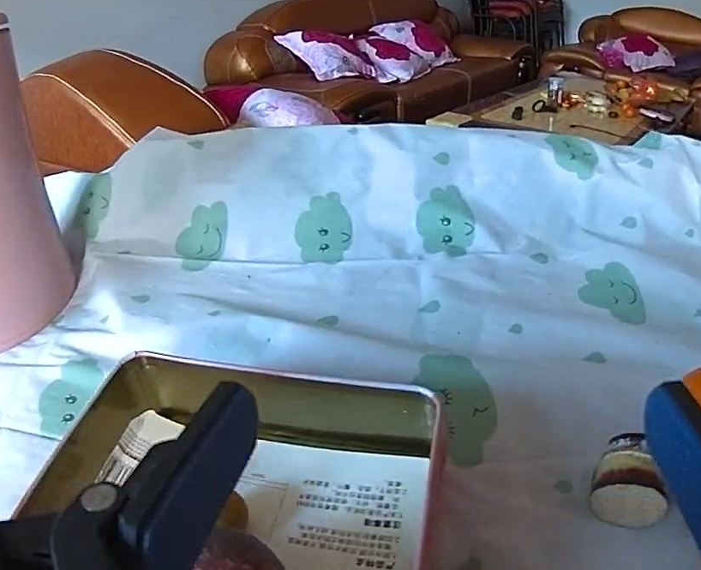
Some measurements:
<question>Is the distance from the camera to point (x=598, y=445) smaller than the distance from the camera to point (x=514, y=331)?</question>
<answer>yes</answer>
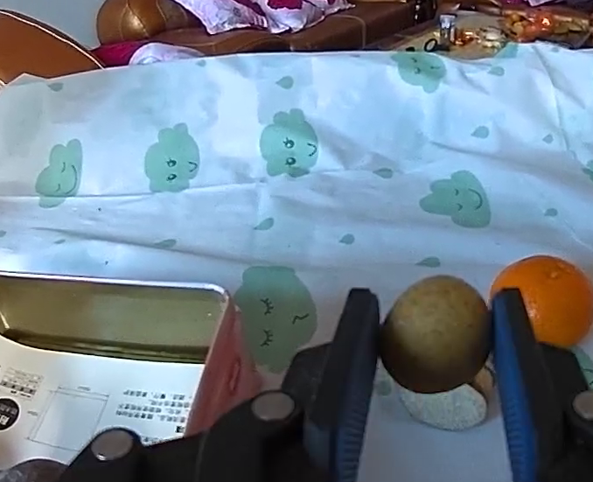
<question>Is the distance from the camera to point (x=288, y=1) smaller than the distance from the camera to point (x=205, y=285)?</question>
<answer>no</answer>
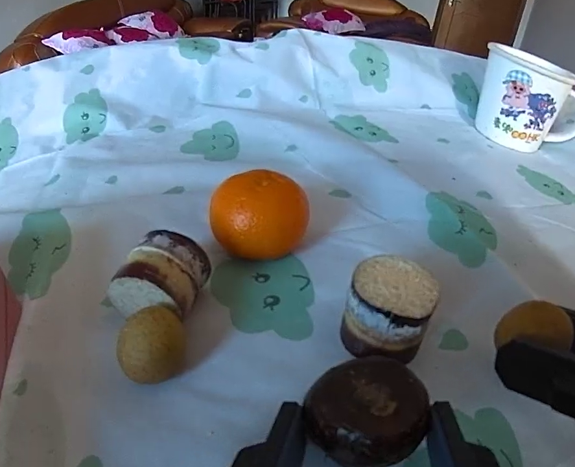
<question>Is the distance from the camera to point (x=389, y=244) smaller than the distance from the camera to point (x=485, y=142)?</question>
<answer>yes</answer>
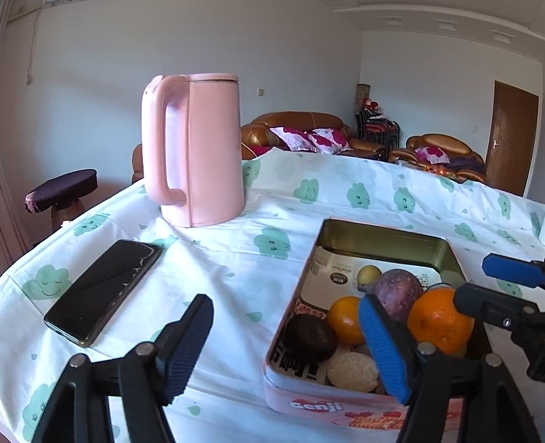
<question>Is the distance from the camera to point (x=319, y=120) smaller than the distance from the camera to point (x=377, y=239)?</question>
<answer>no</answer>
